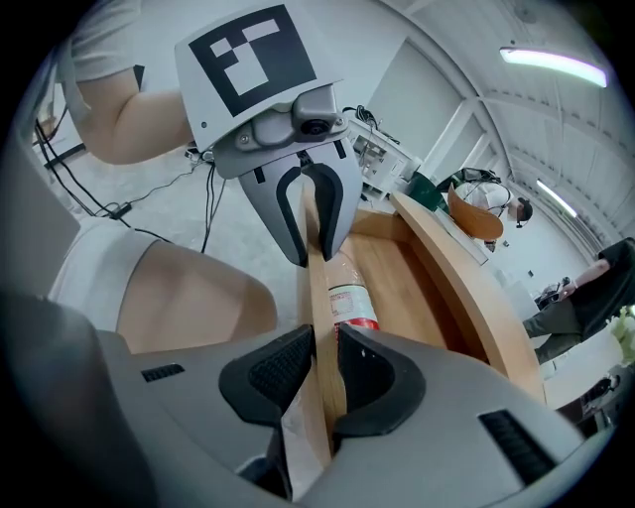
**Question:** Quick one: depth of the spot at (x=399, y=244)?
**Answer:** About 0.35 m from the camera.

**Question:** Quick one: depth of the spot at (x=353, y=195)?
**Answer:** About 0.13 m from the camera.

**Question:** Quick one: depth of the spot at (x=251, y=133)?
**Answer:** About 0.08 m from the camera.

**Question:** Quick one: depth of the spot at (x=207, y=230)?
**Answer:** About 0.59 m from the camera.

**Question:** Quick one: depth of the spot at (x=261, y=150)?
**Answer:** About 0.09 m from the camera.

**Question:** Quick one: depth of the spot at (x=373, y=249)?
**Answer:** About 0.31 m from the camera.

